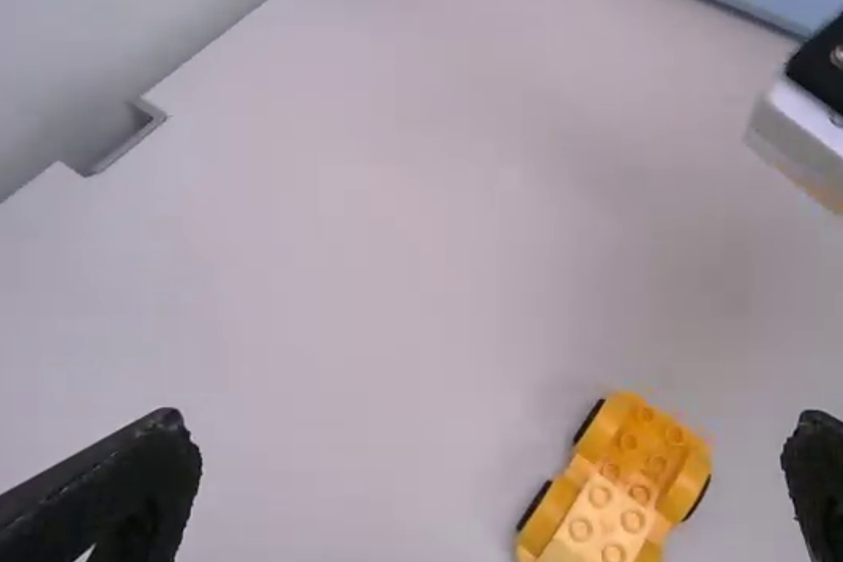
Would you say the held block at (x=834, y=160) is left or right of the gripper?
right

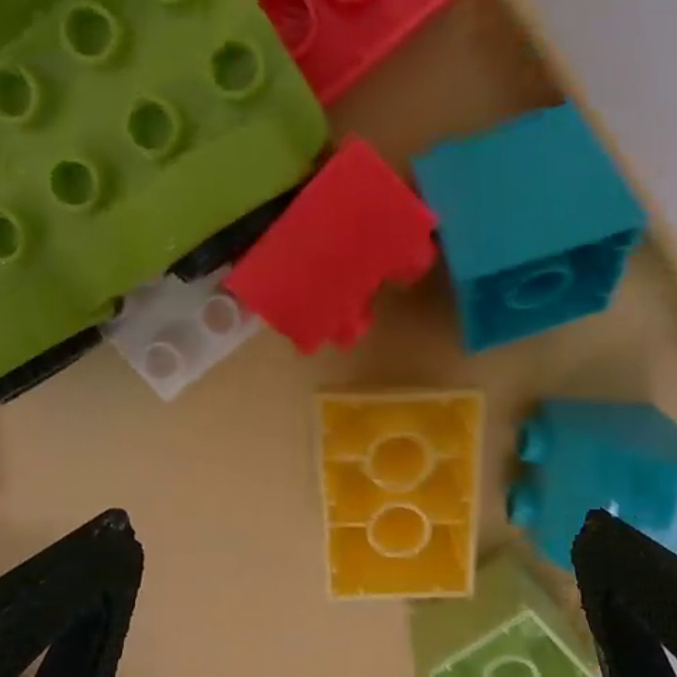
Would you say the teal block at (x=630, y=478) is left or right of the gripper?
right

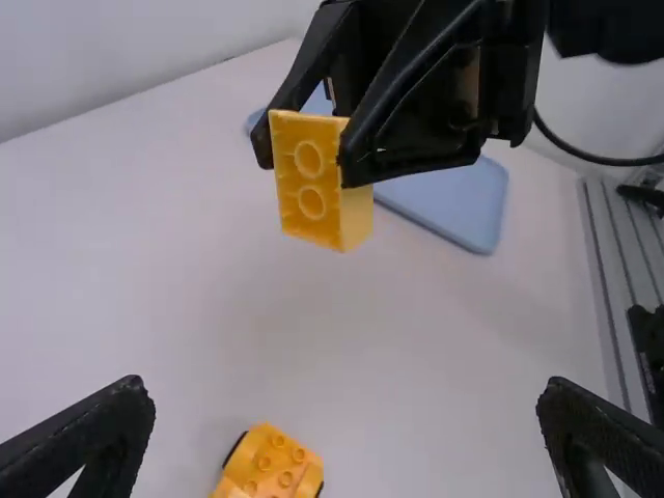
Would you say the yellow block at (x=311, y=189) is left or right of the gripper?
left

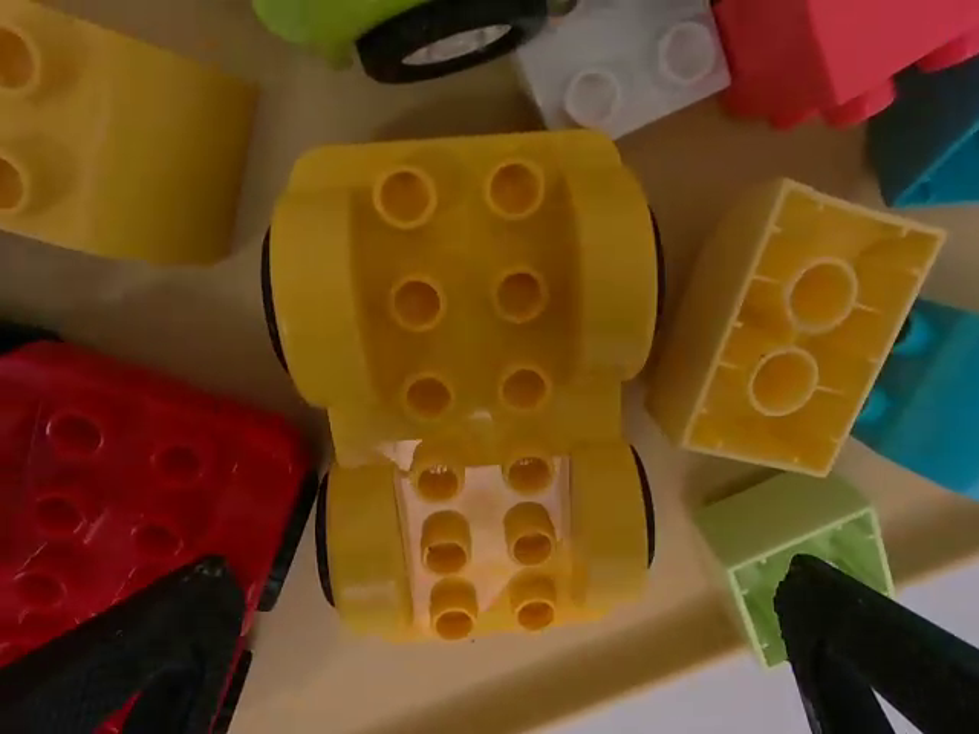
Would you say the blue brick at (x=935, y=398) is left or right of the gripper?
right

